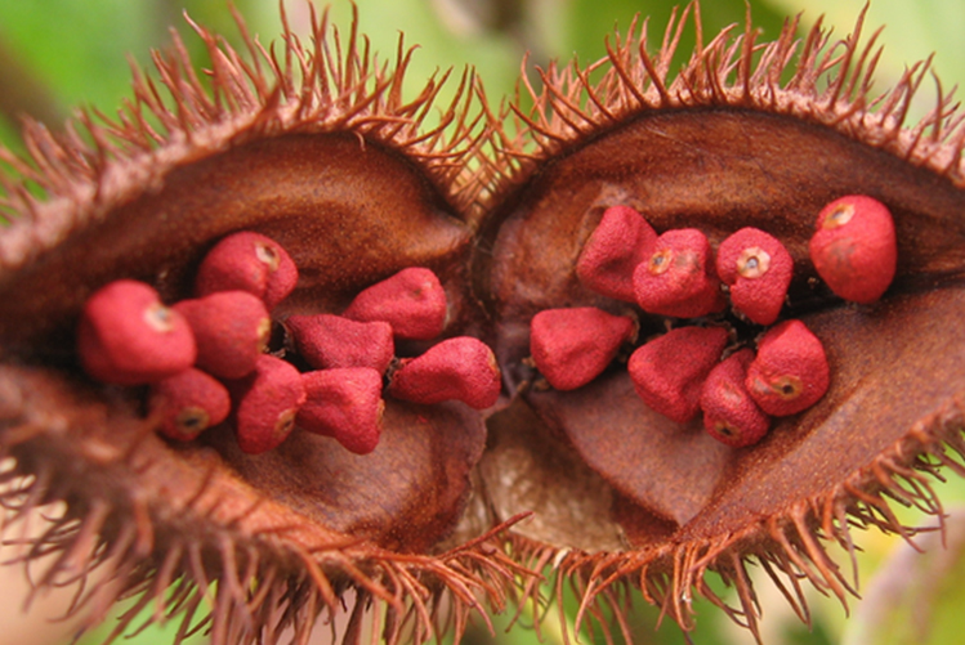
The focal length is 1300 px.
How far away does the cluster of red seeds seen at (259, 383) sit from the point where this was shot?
5.5 centimetres.

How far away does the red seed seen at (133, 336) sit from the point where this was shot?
4.9 centimetres.

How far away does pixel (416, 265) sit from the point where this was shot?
6.6 centimetres.

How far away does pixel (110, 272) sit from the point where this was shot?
5.2 centimetres.

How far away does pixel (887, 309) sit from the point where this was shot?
5.9 centimetres.

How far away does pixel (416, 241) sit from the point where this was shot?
6.6 centimetres.

